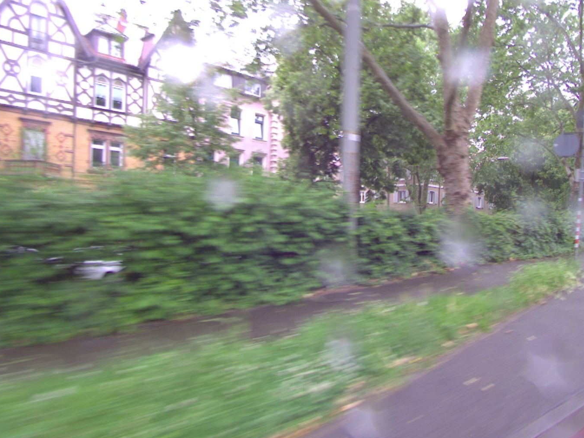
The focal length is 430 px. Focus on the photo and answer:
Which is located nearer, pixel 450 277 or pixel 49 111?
pixel 450 277

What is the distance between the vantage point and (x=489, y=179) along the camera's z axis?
140 feet

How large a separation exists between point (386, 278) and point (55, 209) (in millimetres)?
5866

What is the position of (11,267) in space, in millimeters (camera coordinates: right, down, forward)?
(-2909, 487, 4785)

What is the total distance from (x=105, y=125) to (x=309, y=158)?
13.8m

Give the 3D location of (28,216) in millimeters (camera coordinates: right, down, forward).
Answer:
(-2776, -27, 4842)

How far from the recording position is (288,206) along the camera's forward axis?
286 inches

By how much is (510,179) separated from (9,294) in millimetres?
45011

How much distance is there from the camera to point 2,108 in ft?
83.0

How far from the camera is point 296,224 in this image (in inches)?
284

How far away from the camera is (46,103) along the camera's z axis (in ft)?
86.9

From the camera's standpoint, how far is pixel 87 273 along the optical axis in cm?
642

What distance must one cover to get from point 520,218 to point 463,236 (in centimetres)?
347

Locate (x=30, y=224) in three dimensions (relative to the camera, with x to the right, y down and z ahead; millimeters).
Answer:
(-2715, 57, 4773)

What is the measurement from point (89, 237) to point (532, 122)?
29.8 m

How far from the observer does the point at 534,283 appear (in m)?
7.53

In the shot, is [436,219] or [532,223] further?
[532,223]

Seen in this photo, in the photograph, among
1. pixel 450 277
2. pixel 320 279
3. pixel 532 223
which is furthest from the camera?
pixel 532 223

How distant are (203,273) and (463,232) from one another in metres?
7.11

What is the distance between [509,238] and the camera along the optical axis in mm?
12270

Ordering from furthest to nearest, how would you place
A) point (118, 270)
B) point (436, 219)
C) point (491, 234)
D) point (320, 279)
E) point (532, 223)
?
point (532, 223), point (491, 234), point (436, 219), point (320, 279), point (118, 270)

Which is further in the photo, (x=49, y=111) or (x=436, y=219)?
(x=49, y=111)

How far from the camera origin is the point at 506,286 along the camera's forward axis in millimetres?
7580
